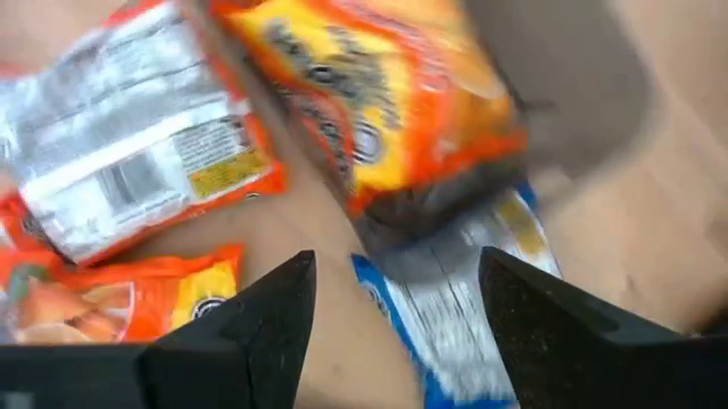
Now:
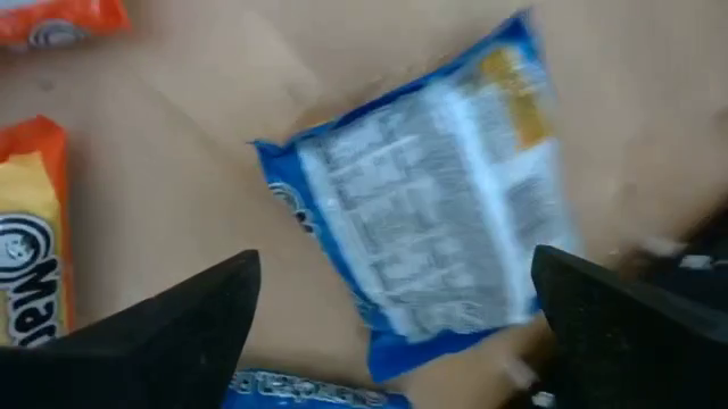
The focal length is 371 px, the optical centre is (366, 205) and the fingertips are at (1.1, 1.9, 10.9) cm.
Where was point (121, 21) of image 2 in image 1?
[282, 188]
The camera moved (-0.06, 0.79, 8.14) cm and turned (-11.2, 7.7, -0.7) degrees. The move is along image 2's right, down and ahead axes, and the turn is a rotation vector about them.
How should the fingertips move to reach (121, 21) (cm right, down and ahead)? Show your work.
Match in image 1: (282, 188)
Lens distortion: small
Without the rotation = (282, 188) rotated by (11.2, -7.7, 0.7) degrees = (225, 110)
Disparity in x = 225 − 121 = 104 px
Pixels from centre = 225 − 366 = -141 px
Depth = (focal length × move right − pixels from centre × move ahead) ÷ disparity = (371 × (-0.06) − (-141) × 8.14) ÷ 104 = (-22.26 − (-1147.74)) ÷ 104 = 1125.48 ÷ 104 = 10.8 cm
Right of the camera = (x − centre x) × depth ÷ focal length = (121 − 366) × 10.8 ÷ 371 = -7.1 cm
Down from the camera = (y − centre y) × depth ÷ focal length = (21 − 205) × 10.8 ÷ 371 = -5.4 cm
Offset = (right, down, depth) − fingertips = (-7.1, -5.4, 10.8) − (1.1, 1.9, 10.9) = (-8.2, -7.3, -0.1) cm
Would the fingertips close on that exact spot? no
